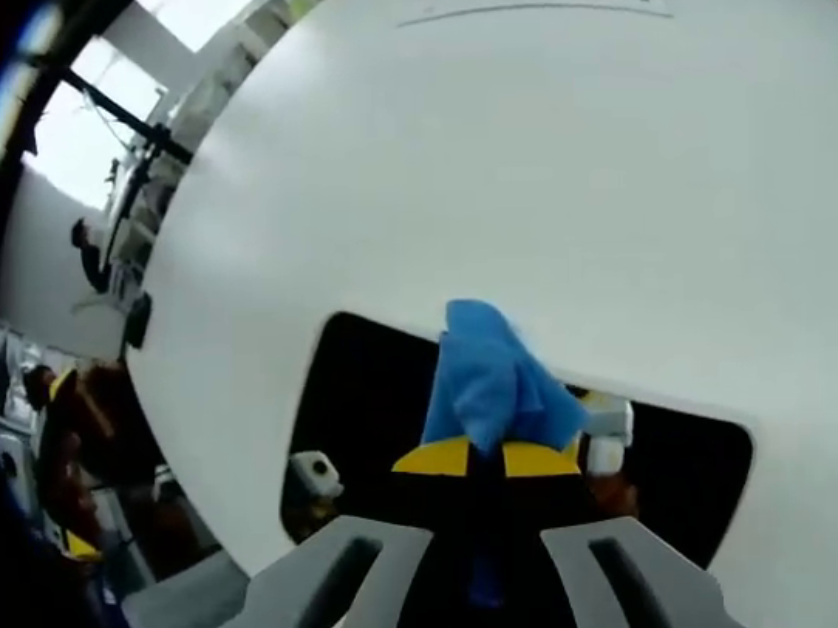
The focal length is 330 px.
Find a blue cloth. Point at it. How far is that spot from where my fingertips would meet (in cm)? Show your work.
Where the fingertips would meet: pixel (497, 426), depth ≈ 12.8 cm
Blue cloth: pixel (493, 395), depth ≈ 10.3 cm
Forward = object depth − fingertip depth = 10.3 − 12.8 = -2.5 cm
Right of the fingertips ≈ -0.3 cm
Down from the fingertips ≈ -2.2 cm
Distance = √(forward² + right² + down²) = √((-2.5)² + (-0.3)² + (-2.2)²) = 3.3 cm
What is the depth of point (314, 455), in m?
0.154
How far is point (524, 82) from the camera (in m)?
0.187
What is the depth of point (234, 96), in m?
0.454
